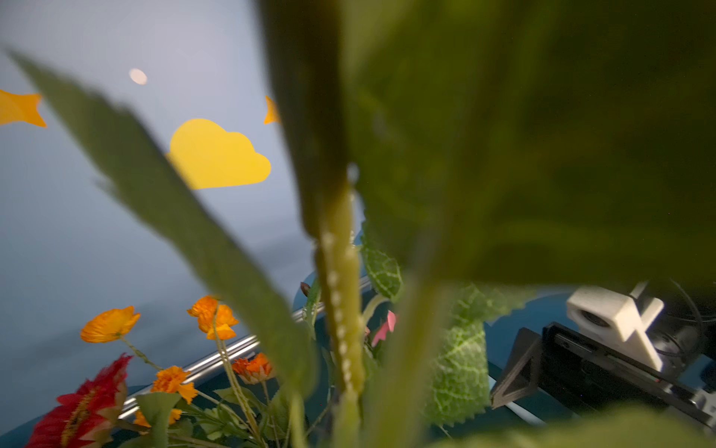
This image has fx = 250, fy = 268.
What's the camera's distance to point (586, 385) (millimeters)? About 227 mm
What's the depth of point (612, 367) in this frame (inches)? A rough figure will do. About 8 in
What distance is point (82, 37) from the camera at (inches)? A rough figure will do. About 14 in
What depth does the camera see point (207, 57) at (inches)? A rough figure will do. About 18 in
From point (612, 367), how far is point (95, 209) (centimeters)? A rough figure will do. About 71 cm
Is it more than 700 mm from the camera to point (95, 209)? No
